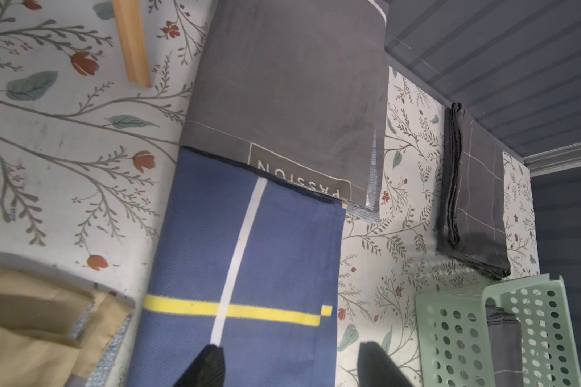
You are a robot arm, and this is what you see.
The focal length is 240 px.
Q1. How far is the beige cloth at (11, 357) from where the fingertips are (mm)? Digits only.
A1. 138

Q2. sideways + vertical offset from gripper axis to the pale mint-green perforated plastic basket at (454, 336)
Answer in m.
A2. right 0.185, then down 0.145

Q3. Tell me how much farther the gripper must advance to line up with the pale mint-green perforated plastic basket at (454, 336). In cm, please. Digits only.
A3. 12.2

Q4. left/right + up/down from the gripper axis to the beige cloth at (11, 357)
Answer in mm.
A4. left 136, then down 23

